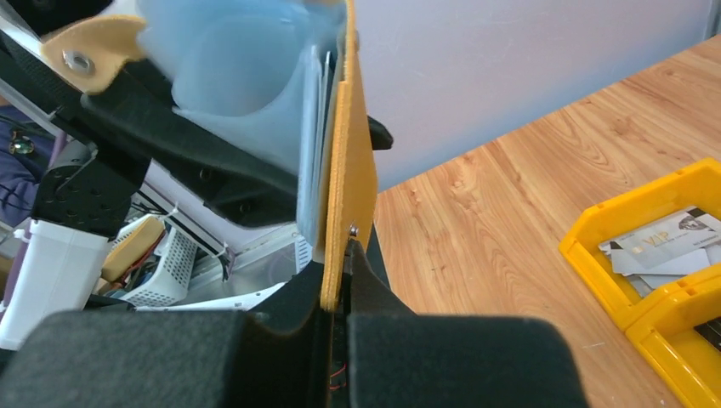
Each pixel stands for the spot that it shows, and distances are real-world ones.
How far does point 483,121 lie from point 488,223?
21.9 cm

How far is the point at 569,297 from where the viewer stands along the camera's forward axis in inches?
17.67

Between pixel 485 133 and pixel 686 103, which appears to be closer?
pixel 686 103

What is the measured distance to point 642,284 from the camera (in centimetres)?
41.3

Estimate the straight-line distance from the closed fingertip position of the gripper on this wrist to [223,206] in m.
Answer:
0.09

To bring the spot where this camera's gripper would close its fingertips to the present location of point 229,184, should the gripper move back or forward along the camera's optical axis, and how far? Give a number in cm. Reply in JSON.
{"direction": "forward", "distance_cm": 4.7}

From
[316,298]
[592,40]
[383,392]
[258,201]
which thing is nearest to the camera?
[383,392]

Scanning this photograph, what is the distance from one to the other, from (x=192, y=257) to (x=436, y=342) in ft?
2.90

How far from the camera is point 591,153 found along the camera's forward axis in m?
0.57

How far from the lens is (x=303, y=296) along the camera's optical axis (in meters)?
0.09

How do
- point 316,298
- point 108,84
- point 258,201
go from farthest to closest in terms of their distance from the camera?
point 258,201 > point 108,84 > point 316,298

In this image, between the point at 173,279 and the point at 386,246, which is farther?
the point at 173,279

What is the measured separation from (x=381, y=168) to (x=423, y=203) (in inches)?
4.61

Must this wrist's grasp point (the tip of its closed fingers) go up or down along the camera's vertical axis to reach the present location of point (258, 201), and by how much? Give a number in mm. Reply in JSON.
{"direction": "up", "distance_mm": 20}

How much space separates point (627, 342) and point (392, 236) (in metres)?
0.35

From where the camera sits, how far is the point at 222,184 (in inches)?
7.70

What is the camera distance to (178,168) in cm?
18.3

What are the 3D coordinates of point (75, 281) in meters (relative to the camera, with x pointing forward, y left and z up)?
(0.315, 0.245, -0.070)

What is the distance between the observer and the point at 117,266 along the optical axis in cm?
81.8

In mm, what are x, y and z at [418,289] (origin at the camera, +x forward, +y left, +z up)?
(551, -93, -132)

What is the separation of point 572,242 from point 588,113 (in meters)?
0.30

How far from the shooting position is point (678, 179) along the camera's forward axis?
40.5cm

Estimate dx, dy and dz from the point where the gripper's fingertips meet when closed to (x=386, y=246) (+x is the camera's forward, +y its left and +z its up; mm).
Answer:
(484, -57, -57)

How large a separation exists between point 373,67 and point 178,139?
0.48 meters

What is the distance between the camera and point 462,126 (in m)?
0.69

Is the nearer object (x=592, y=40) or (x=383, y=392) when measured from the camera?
(x=383, y=392)

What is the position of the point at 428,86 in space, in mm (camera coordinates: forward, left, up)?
(624, -121, 197)
